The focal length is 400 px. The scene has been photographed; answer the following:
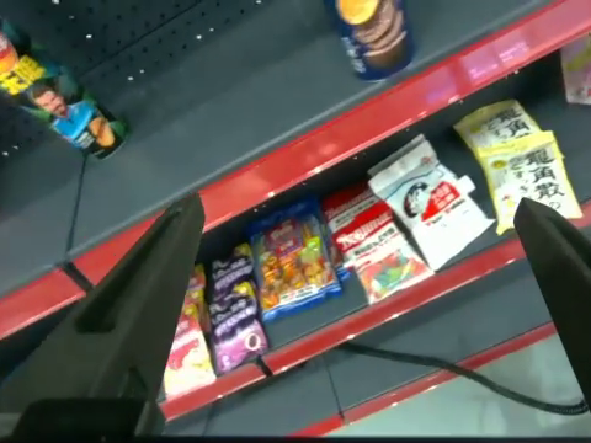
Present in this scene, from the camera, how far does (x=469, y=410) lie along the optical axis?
0.976 metres

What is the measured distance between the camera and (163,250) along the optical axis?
0.103 metres

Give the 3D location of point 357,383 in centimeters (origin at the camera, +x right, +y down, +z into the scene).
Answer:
(16.4, 42.4, 104.9)

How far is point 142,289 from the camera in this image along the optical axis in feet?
0.300

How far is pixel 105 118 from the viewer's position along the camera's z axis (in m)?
0.542

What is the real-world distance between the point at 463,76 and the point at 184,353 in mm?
714

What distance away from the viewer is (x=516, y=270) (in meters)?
1.006

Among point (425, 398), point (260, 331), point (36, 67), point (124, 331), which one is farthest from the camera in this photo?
point (425, 398)

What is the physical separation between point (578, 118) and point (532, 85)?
119 mm

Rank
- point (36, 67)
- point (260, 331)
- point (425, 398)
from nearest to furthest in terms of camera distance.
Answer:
point (36, 67) → point (260, 331) → point (425, 398)

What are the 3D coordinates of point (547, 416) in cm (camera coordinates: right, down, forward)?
(58.6, 45.5, 89.0)

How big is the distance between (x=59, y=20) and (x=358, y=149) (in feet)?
1.476

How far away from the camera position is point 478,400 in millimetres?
977

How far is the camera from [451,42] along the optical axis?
0.375 meters

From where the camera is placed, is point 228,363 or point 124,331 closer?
point 124,331

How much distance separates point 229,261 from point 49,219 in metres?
0.411

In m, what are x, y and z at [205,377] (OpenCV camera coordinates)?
(-0.172, 0.301, 0.799)

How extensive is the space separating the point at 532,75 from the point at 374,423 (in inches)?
36.04

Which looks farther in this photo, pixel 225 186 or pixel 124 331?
pixel 225 186

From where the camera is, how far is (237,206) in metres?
0.432

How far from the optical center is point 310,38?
49.4cm

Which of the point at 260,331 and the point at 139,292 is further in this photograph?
the point at 260,331

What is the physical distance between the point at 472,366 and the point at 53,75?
100.8cm
